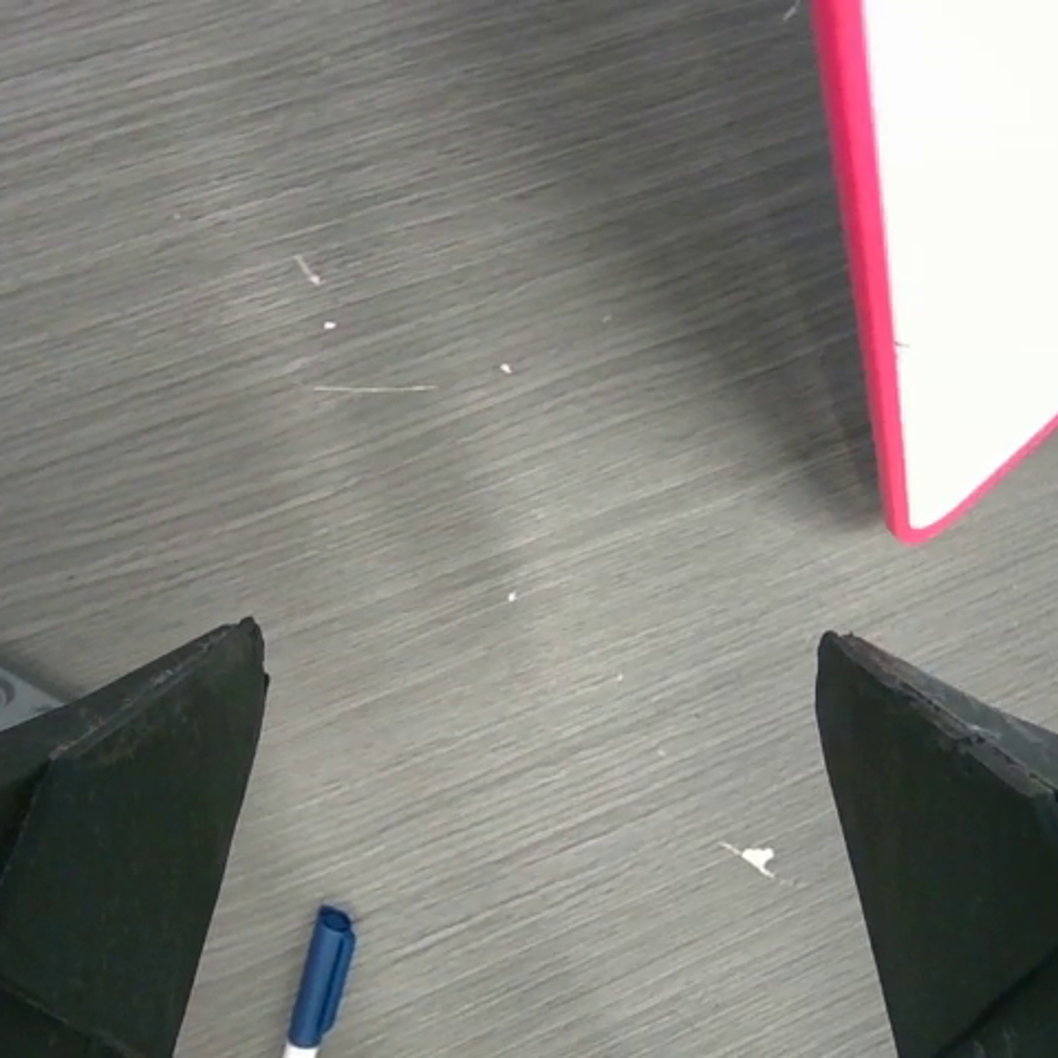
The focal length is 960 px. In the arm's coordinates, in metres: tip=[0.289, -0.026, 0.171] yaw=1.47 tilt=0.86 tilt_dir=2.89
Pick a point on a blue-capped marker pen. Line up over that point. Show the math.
Blue-capped marker pen: pixel (329, 948)
Going straight down, the gripper lands at: (458, 577)
Error right in the image ≈ -0.042 m
Error up in the image ≈ -0.116 m
Image right, in the arm's axes = (cos(yaw), sin(yaw)) = (cos(1.47), sin(1.47)) = (0.101, 0.995)
Image up, in the arm's axes = (-sin(yaw), cos(yaw)) = (-0.995, 0.101)
Move = error right × image right + error up × image up = -0.042 × (0.101, 0.995) + (-0.116) × (-0.995, 0.101) = (0.111, -0.054) m
Target = tip + move = (0.289, -0.026) + (0.111, -0.054) = (0.400, -0.080) m
Distance to move = √(0.111² + (-0.054)²) = 0.123 m
Already lined up (within 0.02 m)? 0.123 ≥ 0.02, so no
